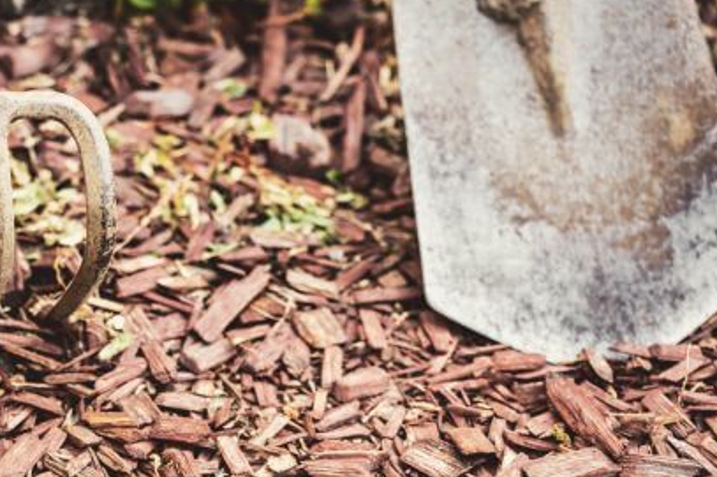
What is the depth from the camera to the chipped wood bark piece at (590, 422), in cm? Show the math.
Opposite edges: (545, 383), (625, 449)
True span parallel to the image plane ~ 5.3 cm
Span in pixels = sqrt((625 - 545)**2 + (449 - 383)**2) = 104 px
Focal length ~ 2190 px
Distance = focal length * true span / span in pixels = 2190 * 5.3 / 104 = 111.6 cm
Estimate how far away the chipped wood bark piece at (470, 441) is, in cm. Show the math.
Opposite edges: (445, 429), (495, 452)
True span parallel to the image plane ~ 2.8 cm
Span in pixels = sqrt((495 - 445)**2 + (452 - 429)**2) = 55 px
Distance = focal length * true span / span in pixels = 2190 * 2.8 / 55 = 111.5 cm
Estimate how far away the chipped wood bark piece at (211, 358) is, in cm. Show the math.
Opposite edges: (180, 359), (235, 353)
True span parallel to the image plane ~ 2.9 cm
Span in pixels = sqrt((235 - 180)**2 + (359 - 353)**2) = 55 px
Distance = focal length * true span / span in pixels = 2190 * 2.9 / 55 = 115.5 cm
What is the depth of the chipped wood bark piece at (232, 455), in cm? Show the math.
Opposite edges: (222, 435), (244, 474)
True span parallel to the image plane ~ 2.3 cm
Span in pixels = sqrt((244 - 222)**2 + (474 - 435)**2) = 45 px
Distance = focal length * true span / span in pixels = 2190 * 2.3 / 45 = 111.9 cm
